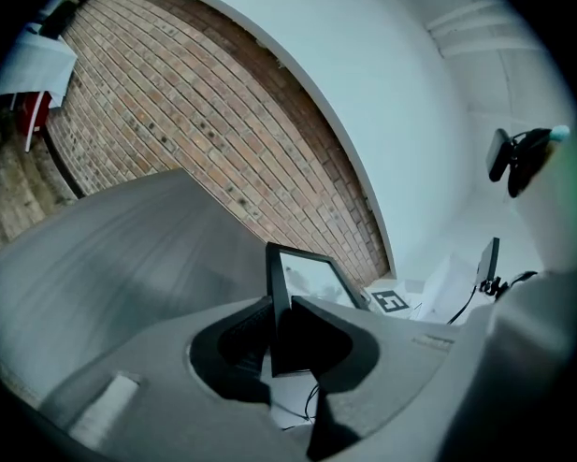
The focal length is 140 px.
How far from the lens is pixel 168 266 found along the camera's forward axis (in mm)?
260

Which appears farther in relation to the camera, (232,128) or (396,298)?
(232,128)

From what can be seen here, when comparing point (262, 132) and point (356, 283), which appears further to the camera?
point (356, 283)

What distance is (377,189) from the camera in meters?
0.71

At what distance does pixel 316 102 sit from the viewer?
515mm

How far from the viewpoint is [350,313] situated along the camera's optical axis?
0.08 m

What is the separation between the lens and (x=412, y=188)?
0.75m

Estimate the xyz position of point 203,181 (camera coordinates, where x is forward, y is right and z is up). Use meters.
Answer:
(0.629, -0.432, 0.249)

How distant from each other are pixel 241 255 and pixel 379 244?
1.16 meters

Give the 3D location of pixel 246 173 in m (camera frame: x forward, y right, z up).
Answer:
(0.664, -0.211, 0.290)

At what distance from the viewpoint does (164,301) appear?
203mm

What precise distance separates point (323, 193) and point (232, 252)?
1.946ft

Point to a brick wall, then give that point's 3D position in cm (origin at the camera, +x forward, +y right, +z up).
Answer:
(220, 151), at (58.3, -32.7, 38.5)

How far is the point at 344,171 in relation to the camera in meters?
0.77

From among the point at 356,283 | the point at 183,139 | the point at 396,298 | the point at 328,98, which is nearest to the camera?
the point at 396,298

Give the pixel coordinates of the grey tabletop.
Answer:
(127, 243)

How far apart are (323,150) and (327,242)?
60.8 cm

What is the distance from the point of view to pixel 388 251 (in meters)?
1.08

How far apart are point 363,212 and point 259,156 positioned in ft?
2.55
